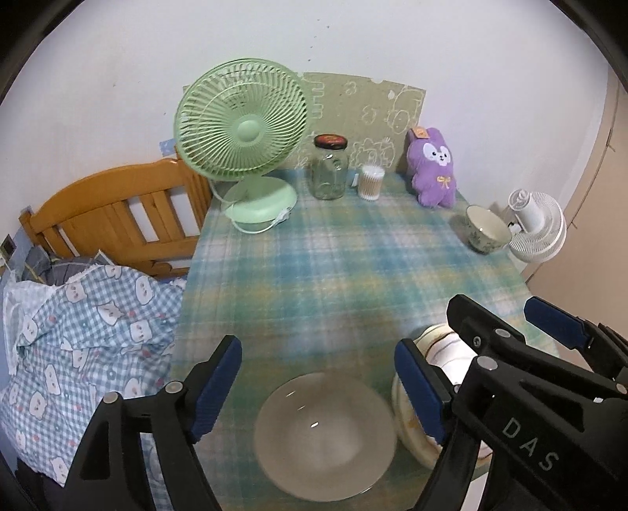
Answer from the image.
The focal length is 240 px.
(1) is pixel (x=461, y=381) nearer to camera compared to pixel (x=271, y=406)
Solution: No
(2) i need the depth for pixel (x=232, y=447)
Solution: 22.1 cm
(3) For the log: distance between pixel (x=232, y=447) and pixel (x=236, y=213)?
Solution: 42.1 cm
(4) Is pixel (x=236, y=213) at less than 100 cm from the camera?
Solution: Yes
(5) Determine whether pixel (x=268, y=80) or pixel (x=359, y=193) is closer to the camera.
Solution: Pixel (x=268, y=80)
(6) Tell me how far into the scene pixel (x=157, y=158) sits, measured from the camera.
Solution: 48.0 cm
